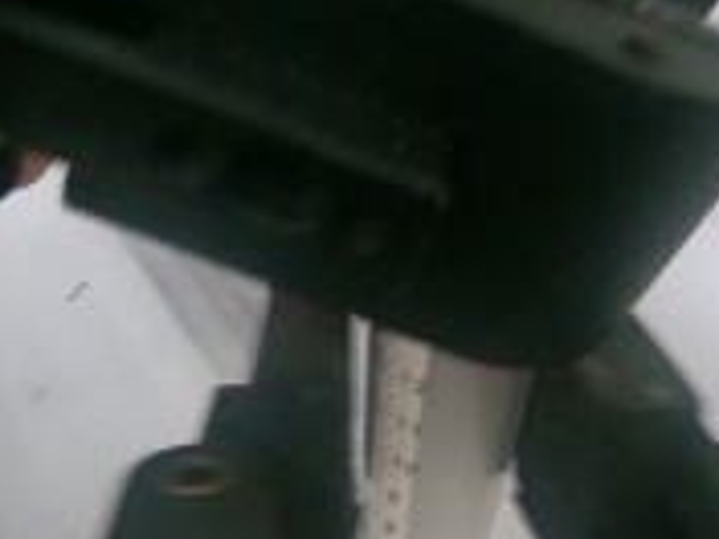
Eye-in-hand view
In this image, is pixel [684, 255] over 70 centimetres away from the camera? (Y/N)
N
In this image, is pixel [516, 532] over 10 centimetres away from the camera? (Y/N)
Y
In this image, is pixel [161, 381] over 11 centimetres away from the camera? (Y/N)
Y
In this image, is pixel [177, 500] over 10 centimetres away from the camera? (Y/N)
N
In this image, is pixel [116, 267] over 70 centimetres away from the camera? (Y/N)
N
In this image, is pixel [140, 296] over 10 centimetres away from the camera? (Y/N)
Y
